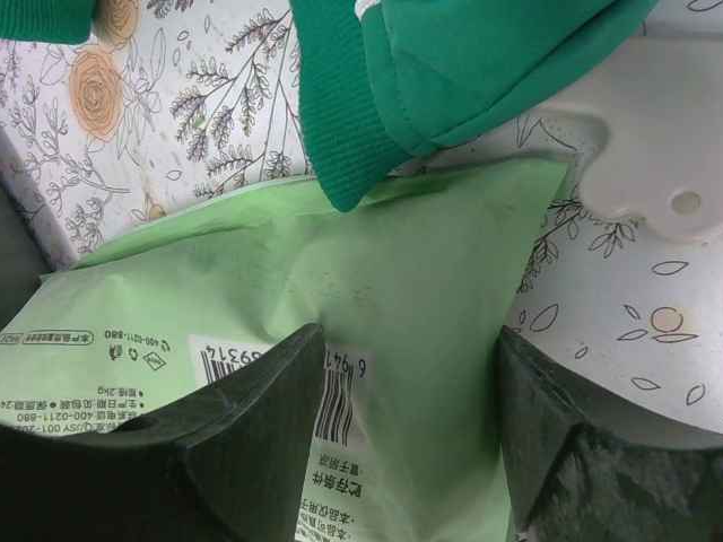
Between the spot at (130,165) and the spot at (479,434), what's closest to the camera? Reply in plain English.
The spot at (479,434) is nearer the lens.
Depth-wise, how much farther is the spot at (202,66) than the spot at (655,294)? A rough figure will do. Reply in plain English.
Estimated 3 in.
Report the depth value at the spot at (702,329). A rough figure will do. Reply in plain English.
I'd say 5 in.
